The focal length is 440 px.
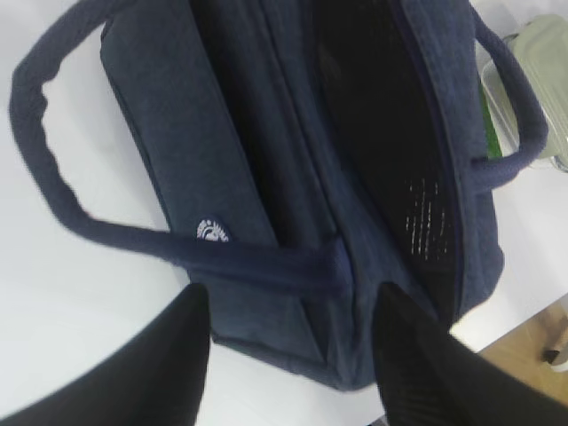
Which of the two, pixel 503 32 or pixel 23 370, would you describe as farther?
pixel 503 32

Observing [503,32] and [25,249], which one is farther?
[503,32]

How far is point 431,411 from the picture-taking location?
77 millimetres

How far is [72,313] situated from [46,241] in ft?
0.158

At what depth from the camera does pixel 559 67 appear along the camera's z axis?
0.505m

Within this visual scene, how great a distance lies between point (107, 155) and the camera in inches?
11.70

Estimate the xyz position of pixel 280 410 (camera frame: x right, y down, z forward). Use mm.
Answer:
(-3, 158, 329)

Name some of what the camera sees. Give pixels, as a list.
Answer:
- small white logo (211, 232)

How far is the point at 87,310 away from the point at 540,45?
526 millimetres

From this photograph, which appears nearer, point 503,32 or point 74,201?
point 74,201

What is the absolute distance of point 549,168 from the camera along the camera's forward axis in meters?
0.489

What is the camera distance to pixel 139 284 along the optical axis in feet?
0.975

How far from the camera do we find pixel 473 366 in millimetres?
78

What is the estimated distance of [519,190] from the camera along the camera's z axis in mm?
466

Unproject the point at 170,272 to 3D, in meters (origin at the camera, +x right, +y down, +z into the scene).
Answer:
(-0.079, 0.052, 0.307)

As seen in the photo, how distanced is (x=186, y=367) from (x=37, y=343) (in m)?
0.223

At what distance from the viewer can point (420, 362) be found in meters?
0.083

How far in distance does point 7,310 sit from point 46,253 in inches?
1.52
